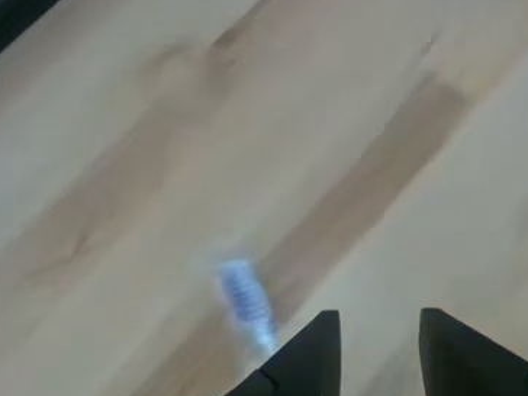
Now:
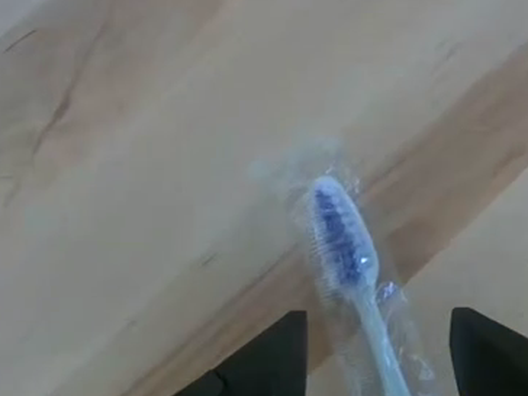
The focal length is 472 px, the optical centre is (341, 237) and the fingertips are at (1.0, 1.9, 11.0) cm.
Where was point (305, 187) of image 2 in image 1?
[227, 266]
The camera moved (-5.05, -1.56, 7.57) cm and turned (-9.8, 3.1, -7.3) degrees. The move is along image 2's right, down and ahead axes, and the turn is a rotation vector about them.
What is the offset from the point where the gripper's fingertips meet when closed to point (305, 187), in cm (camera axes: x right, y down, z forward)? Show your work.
Match in image 1: (227, 266)
Lens distortion: small
With the camera's turn undone = (227, 266) rotated by (9.8, -3.1, 7.3) degrees = (201, 168)
Disparity in x = 201 - 305 = -104 px
Pixels from centre = 201 - 341 = -140 px
Depth = (focal length · move right - pixels from centre · move ahead) / disparity = (472 · (-5.05) - (-140) · 7.57) / (-104) = (-2383.6 - (-1059.8)) / (-104) = -1323.8 / (-104) = 12.7 cm
Right of the camera = (x - centre x) · depth / focal length = (305 - 341) · 12.7 / 472 = -1.0 cm
Down from the camera = (y - centre y) · depth / focal length = (187 - 237) · 12.7 / 472 = -1.3 cm
From the fingertips = (right, down, depth) - fingertips = (-1.0, -1.3, 12.7) - (1.0, 1.9, 11.0) = (-2.0, -3.2, 1.7) cm
Between the fingers? no
